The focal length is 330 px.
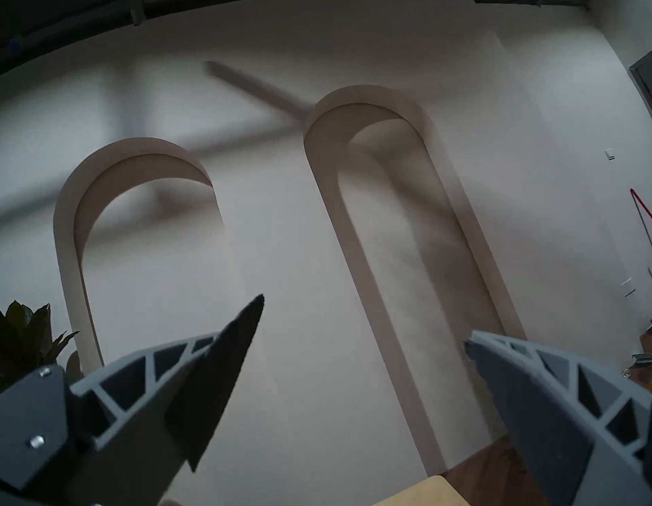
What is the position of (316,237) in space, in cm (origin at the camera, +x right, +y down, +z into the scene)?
(-5.0, -7.5, 163.5)

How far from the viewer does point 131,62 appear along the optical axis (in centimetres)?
171.1

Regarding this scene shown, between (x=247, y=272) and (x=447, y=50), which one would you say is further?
(x=447, y=50)

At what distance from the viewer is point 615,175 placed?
2216 millimetres

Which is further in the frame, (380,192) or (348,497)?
(380,192)

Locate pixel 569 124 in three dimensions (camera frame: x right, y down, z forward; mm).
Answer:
(1909, -1008, 2255)

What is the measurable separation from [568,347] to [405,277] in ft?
3.341

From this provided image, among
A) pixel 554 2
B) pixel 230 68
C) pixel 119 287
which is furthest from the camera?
pixel 554 2

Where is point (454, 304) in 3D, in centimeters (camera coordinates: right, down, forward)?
(72.8, 30.3, 183.6)

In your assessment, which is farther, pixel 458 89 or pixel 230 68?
pixel 458 89

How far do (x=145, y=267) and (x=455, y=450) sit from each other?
6.233 feet

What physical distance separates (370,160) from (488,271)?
3.142 ft

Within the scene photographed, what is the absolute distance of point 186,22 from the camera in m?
1.804

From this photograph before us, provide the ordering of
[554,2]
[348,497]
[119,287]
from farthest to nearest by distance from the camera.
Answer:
1. [554,2]
2. [119,287]
3. [348,497]

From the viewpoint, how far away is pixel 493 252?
172.9 centimetres

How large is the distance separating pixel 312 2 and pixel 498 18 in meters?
1.690

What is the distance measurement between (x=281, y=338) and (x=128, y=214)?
1.047 m

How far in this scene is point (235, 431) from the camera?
5.214 ft

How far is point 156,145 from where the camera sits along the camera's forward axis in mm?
1696

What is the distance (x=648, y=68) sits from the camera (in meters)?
2.315

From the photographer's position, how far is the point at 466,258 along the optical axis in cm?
190.0

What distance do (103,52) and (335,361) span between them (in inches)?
83.72

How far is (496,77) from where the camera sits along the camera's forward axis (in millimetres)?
1998
